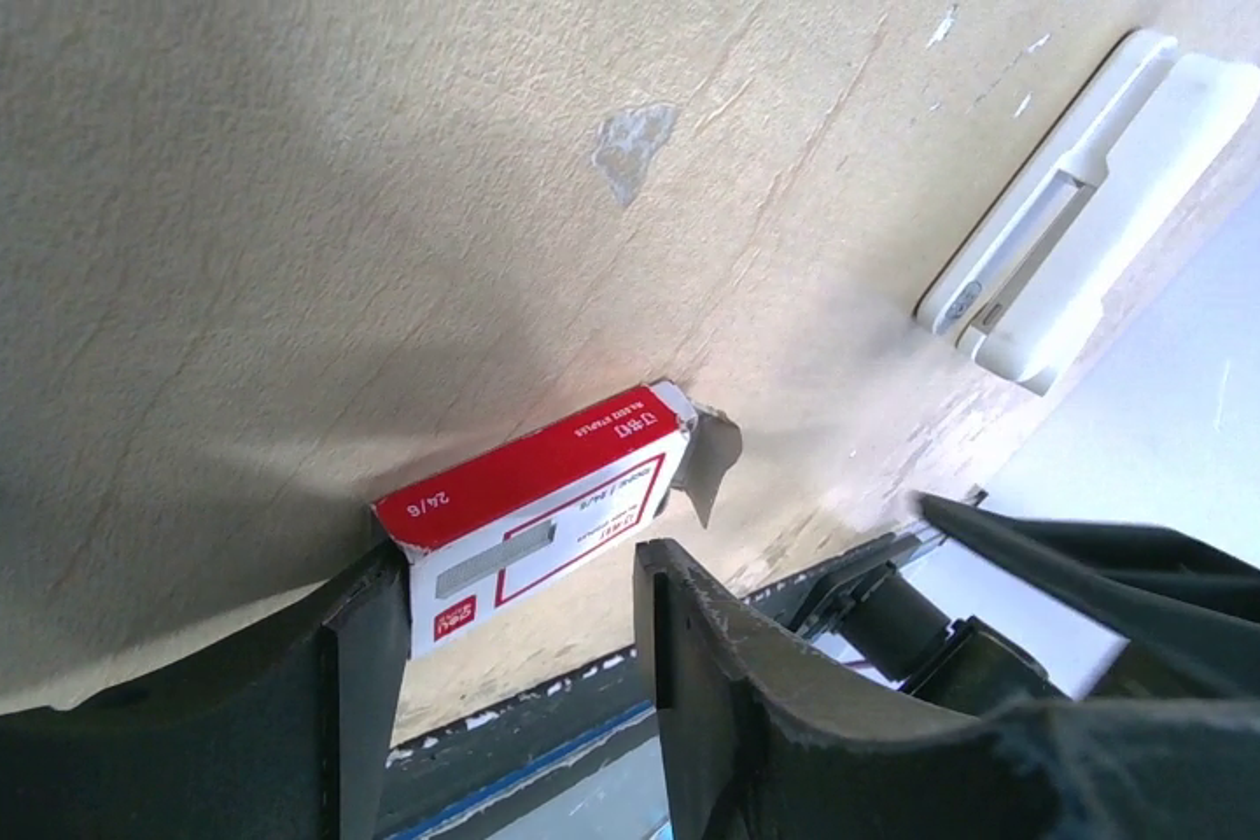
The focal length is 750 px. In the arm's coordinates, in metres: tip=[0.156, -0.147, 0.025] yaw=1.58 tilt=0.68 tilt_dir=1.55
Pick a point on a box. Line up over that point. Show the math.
Box: pixel (508, 520)
Spot straight below the gripper: (520, 539)
Error right in the image: about -0.003 m
Error up in the image: about 0.009 m
Image right, in the arm's axes = (cos(yaw), sin(yaw)) = (cos(1.58), sin(1.58)) = (-0.009, 1.000)
Image up, in the arm's axes = (-sin(yaw), cos(yaw)) = (-1.000, -0.009)
Move = error right * image right + error up * image up = -0.003 * (-0.009, 1.000) + 0.009 * (-1.000, -0.009) = (-0.009, -0.003) m
New position = tip + move = (0.156, -0.147) + (-0.009, -0.003) = (0.147, -0.150) m
Distance to move = sqrt((-0.009)^2 + (-0.003)^2) = 0.009 m
Lined up before moving (within 0.02 m)? 0.009 < 0.02, so yes
